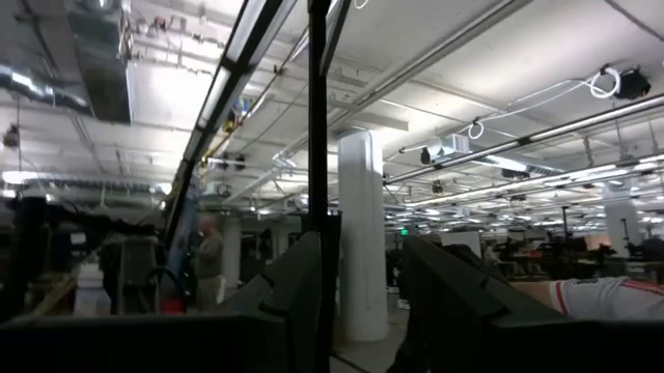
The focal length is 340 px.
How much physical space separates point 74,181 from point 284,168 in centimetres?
298.9

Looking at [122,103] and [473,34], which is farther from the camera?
[122,103]

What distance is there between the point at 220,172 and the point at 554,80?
4.36 m

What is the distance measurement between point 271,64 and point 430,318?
124.52 inches

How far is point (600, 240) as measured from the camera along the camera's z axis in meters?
4.37

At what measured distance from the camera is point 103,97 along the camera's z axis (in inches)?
122.01

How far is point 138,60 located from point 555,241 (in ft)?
17.48

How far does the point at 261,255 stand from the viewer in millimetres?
4741

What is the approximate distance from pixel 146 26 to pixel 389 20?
187.9cm

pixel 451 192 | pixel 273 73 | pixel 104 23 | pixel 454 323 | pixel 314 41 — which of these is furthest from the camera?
pixel 451 192

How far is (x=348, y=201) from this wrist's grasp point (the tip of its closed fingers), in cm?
383.5

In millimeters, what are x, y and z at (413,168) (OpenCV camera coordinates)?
(1201, -331, 5153)

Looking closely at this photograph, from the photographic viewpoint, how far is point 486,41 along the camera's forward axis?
8.939ft

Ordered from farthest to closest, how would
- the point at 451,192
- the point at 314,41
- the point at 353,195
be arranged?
the point at 451,192 > the point at 353,195 > the point at 314,41

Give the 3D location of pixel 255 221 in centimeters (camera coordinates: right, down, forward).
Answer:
(-115.8, 45.7, 491.6)

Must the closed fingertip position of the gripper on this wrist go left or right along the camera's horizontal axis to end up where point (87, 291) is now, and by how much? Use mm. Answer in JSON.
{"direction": "left", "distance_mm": 601}

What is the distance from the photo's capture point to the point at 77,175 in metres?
4.73

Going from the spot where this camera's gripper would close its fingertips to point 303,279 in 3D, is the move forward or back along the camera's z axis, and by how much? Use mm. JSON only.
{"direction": "back", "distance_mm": 37}

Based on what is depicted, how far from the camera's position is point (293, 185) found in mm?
5064

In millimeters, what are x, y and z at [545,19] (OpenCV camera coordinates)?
(1560, -1270, 2467)

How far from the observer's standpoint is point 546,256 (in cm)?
452.0

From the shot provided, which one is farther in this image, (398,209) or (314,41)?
(398,209)

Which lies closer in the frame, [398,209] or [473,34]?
[473,34]

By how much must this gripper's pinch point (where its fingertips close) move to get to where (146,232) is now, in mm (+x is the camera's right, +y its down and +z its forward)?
(-623, 120, 978)

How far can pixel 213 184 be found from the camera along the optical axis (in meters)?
5.08

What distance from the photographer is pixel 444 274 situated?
0.254 feet

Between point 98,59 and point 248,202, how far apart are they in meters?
2.79
